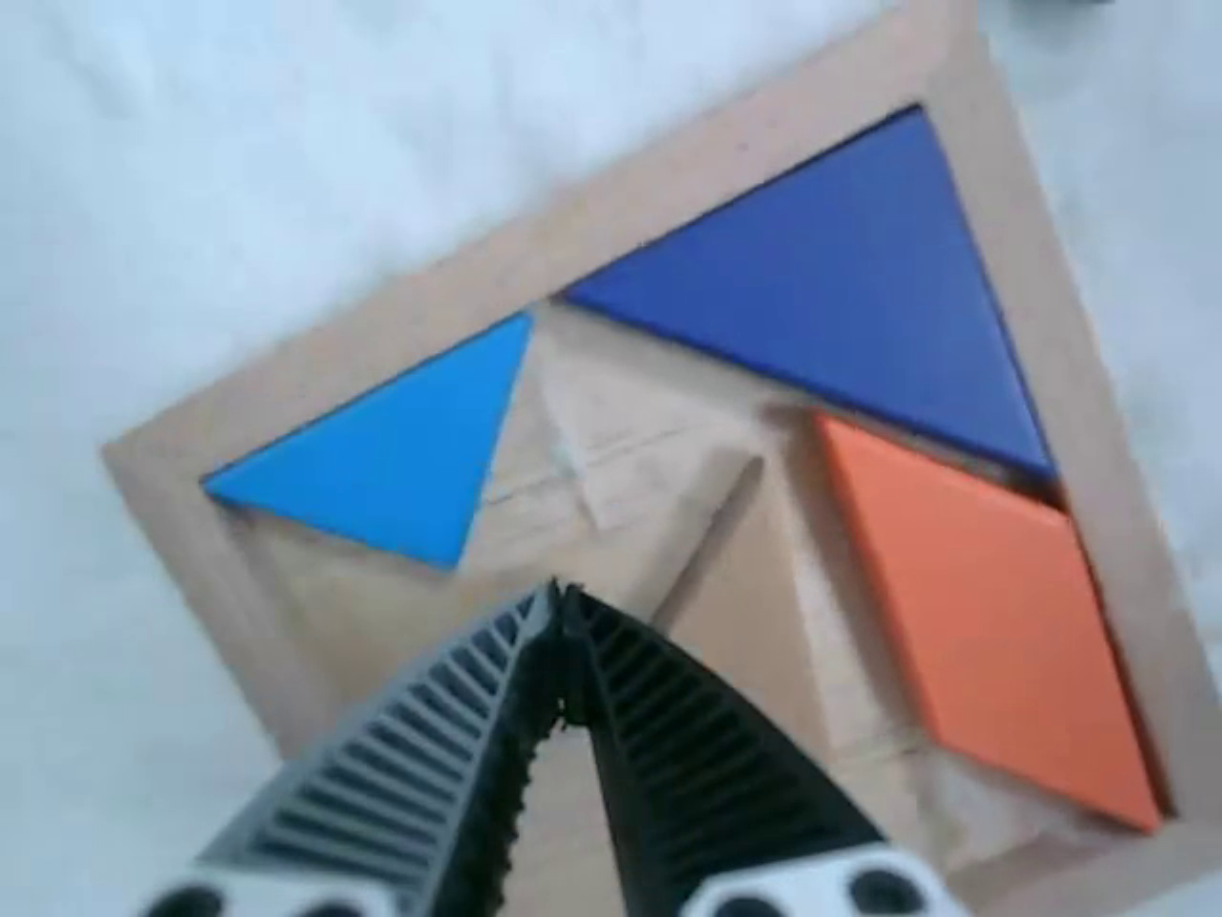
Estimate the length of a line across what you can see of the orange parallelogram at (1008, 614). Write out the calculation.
Actual size ≈ 2.6 cm
Edge pixels: (899, 653), (1093, 584)
Size in pixels = √((1093 − 899)² + (653 − 584)²) = 206 px
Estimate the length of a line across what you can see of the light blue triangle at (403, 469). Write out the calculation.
Actual size ≈ 2.5 cm
Edge pixels: (364, 394), (454, 565)
Size in pixels = √((454 − 364)² + (565 − 394)²) = 193 px
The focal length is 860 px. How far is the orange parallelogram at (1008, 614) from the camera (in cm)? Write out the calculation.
Distance = focal length × actual size ÷ size in pixels = 860 × 2.6 ÷ 206 = 10.9 cm
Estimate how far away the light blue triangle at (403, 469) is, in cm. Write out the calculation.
Distance = focal length × actual size ÷ size in pixels = 860 × 2.5 ÷ 193 = 11.1 cm
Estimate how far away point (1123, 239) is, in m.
0.112
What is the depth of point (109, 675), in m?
0.127
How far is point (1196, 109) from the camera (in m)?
0.109
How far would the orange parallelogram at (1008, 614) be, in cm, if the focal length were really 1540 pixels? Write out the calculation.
Distance = focal length × actual size ÷ size in pixels = 1540 × 2.6 ÷ 206 = 19.4 cm
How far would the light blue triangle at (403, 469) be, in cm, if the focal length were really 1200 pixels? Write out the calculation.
Distance = focal length × actual size ÷ size in pixels = 1200 × 2.5 ÷ 193 = 15.5 cm
